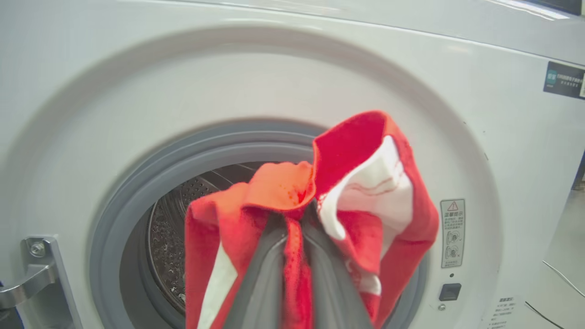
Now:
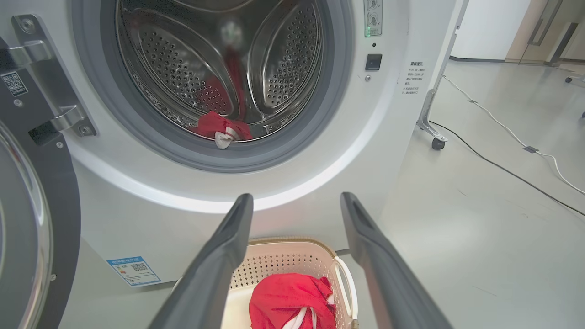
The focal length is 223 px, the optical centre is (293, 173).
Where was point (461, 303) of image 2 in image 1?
out of view
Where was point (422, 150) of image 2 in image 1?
hidden
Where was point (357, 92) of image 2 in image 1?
[427, 321]
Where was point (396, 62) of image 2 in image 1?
[478, 294]
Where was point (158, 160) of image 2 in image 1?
out of view
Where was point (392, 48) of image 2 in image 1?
[474, 279]
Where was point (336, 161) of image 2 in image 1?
out of view
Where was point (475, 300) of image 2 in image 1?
out of view
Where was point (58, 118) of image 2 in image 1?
out of view
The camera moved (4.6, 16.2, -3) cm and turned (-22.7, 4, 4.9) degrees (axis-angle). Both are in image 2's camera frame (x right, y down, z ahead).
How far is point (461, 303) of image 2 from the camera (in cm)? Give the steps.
In image 1: out of view, so can't triangulate
Depth by eye ≈ 54.2 cm
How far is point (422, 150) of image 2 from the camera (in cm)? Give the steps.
In image 1: hidden, so can't triangulate
Depth by eye ≈ 113.5 cm
